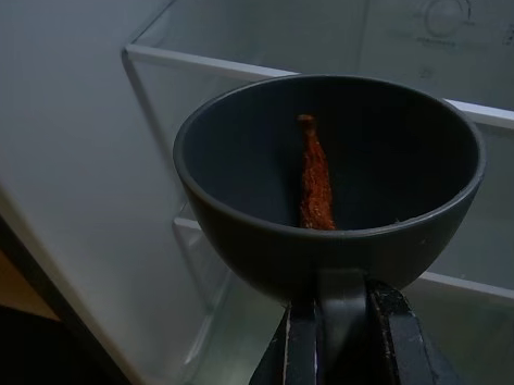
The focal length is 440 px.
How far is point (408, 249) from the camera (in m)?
0.11
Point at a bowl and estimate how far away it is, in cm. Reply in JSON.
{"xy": [328, 181], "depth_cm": 17.1}
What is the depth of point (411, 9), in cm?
53.3
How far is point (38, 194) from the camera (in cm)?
28.1
